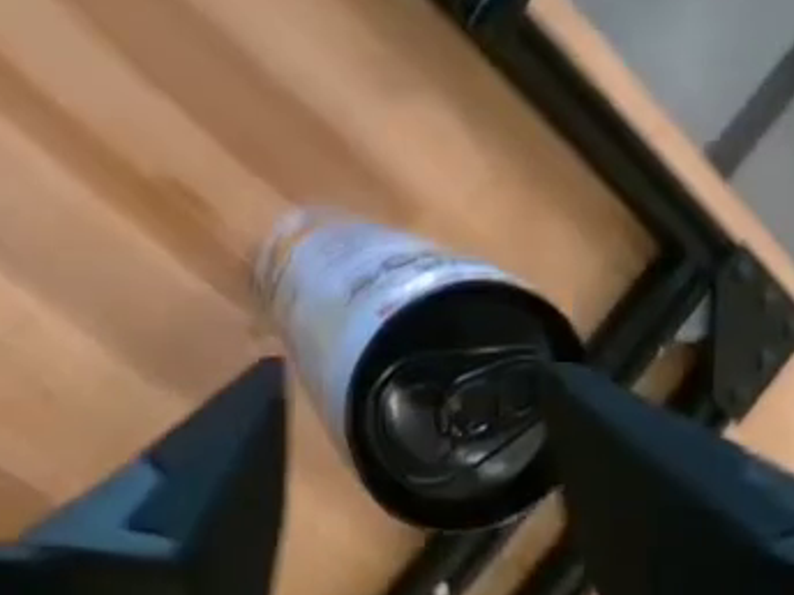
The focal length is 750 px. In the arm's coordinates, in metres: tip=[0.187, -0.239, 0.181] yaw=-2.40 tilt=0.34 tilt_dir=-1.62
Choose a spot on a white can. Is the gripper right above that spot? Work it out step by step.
White can: at (405, 319)
Spot straight below the gripper: (347, 316)
Offset right in the picture ≈ 0.009 m
Offset up in the picture ≈ 0.001 m
Picture right, in the arm's axes = (cos(yaw), sin(yaw)) = (cos(-2.40), sin(-2.40)) = (-0.737, -0.675)
Picture up, in the arm's axes = (-sin(yaw), cos(yaw)) = (0.675, -0.737)
Move = offset right × picture right + offset up × picture up = 0.009 × (-0.737, -0.675) + 0.001 × (0.675, -0.737) = (-0.006, -0.007) m
Goal = tip + move = (0.187, -0.239) + (-0.006, -0.007) = (0.181, -0.246) m
Distance to move = √((-0.006)² + (-0.007)²) = 0.009 m
Lined up (within 0.02 m)? 0.009 < 0.02, so yes
